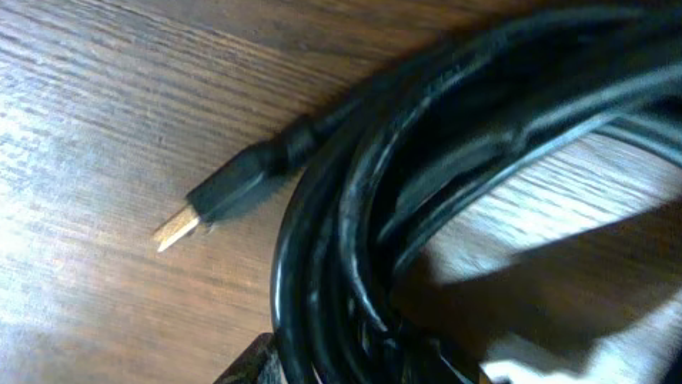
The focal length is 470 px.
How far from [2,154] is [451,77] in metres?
0.10

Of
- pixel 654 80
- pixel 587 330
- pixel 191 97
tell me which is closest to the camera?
pixel 654 80

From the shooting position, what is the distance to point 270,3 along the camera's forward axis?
3.37 inches

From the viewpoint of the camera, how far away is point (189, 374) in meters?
0.14

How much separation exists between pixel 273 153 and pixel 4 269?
8.6cm

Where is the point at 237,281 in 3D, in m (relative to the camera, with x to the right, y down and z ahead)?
(-0.027, 0.023, 0.120)

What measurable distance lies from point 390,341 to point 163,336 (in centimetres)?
7.1

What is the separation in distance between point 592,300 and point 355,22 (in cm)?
8.7

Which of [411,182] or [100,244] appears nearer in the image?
[411,182]

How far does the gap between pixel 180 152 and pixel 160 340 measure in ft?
0.20

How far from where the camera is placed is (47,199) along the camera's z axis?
112 millimetres

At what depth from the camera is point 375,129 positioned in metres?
0.08

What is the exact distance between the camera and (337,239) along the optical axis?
0.09 m

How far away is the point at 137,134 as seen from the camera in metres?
0.10

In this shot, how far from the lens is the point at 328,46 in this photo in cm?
8.8

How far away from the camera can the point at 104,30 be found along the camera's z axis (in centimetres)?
9.1

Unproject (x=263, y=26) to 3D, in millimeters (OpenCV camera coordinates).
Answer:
(-15, -31, 88)

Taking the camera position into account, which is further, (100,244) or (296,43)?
(100,244)

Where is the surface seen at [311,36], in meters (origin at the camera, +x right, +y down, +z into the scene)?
(-0.005, -0.029, 0.088)

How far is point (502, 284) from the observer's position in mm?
113

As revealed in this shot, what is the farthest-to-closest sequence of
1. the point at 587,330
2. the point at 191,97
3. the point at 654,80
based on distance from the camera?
the point at 587,330
the point at 191,97
the point at 654,80

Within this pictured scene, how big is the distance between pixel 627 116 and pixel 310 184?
0.06 meters

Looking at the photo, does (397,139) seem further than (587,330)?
No
